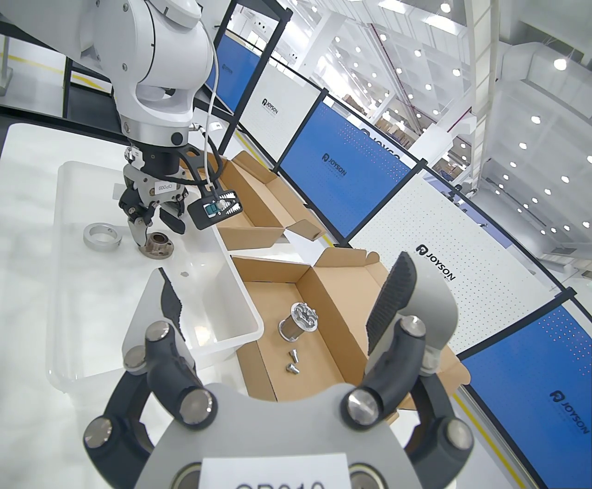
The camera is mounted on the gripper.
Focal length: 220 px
Input: in the picture how much farther away pixel column 346, row 232 is than pixel column 324, row 260
Report lengths in metres.
Output: 2.08 m more distance.
Input: Kindly provide the distance between pixel column 324, row 260 and pixel column 481, row 266. Report lengths in metres.
Output: It comes to 1.77 m.
Input: Give me the depth of pixel column 105, row 115. Report lengths in metres.
Output: Roughly 1.48 m.
